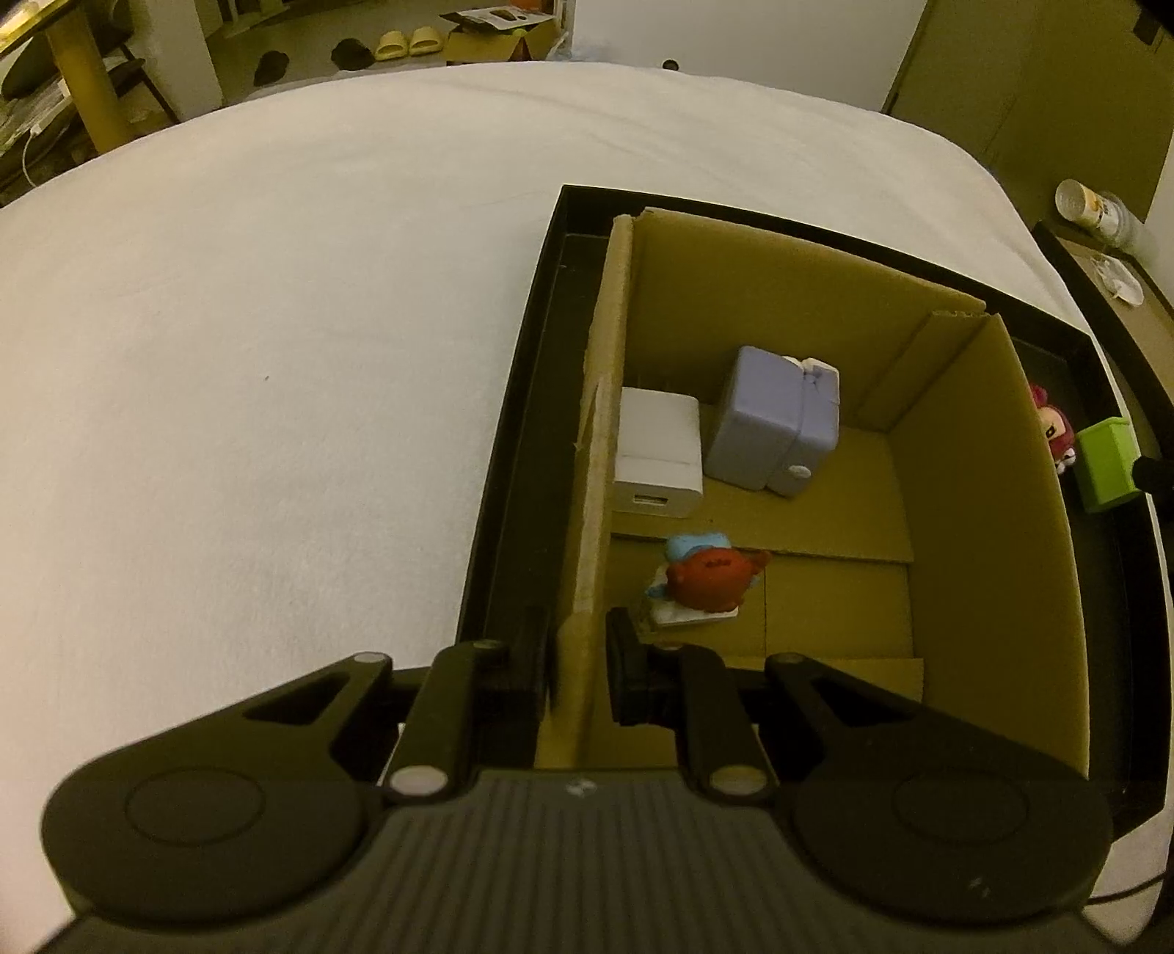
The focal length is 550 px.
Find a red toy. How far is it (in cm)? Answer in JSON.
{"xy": [711, 581], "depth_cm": 15.8}
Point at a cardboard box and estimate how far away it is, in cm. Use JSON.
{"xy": [923, 568], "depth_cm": 20.7}
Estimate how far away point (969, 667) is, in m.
0.166
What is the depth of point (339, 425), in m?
0.236
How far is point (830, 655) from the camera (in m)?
0.200
